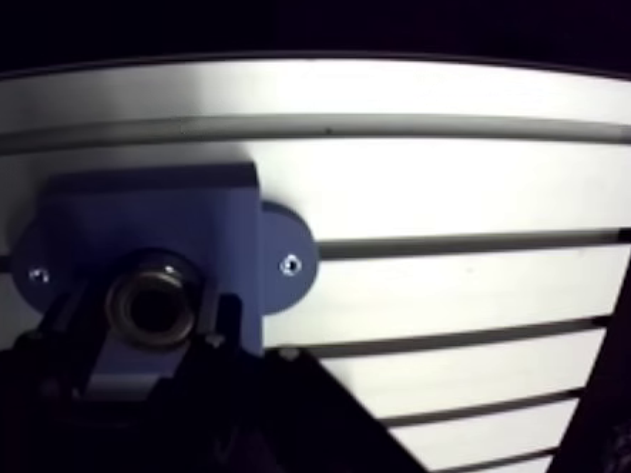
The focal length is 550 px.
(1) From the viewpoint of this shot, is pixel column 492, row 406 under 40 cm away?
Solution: yes
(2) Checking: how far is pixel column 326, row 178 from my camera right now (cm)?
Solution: 20.2 cm
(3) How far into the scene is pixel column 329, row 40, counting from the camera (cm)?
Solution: 18.2 cm
